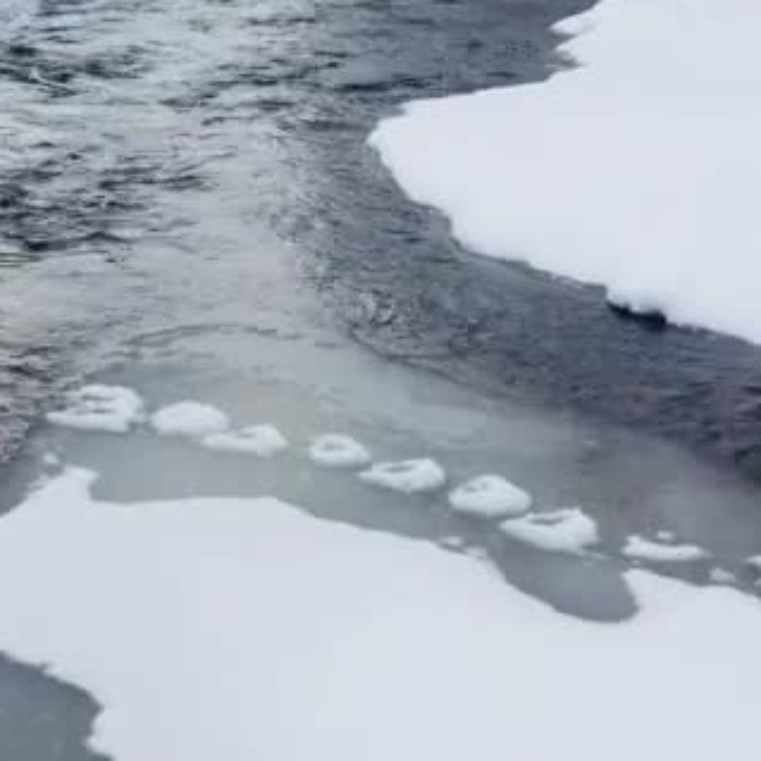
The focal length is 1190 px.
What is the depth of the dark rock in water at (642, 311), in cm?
693.0
